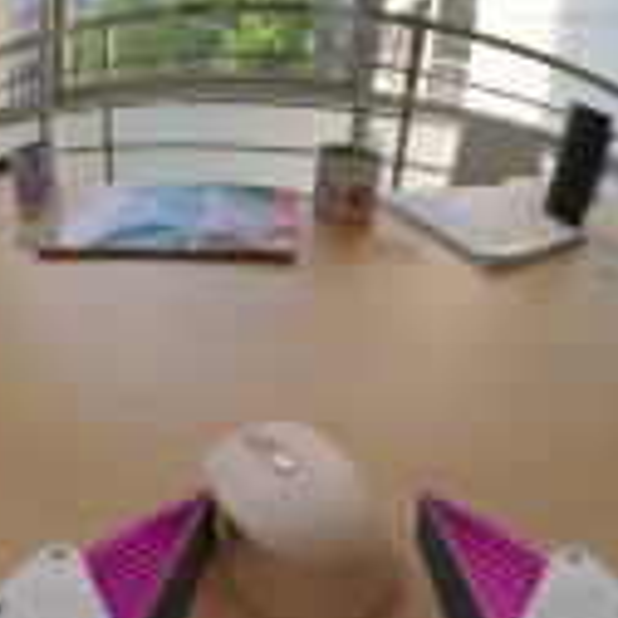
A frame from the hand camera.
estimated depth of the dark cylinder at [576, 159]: 568 millimeters
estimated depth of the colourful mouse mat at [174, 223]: 447 millimeters
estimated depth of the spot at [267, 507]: 161 millimeters
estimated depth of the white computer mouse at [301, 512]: 160 millimeters
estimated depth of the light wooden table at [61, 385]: 248 millimeters
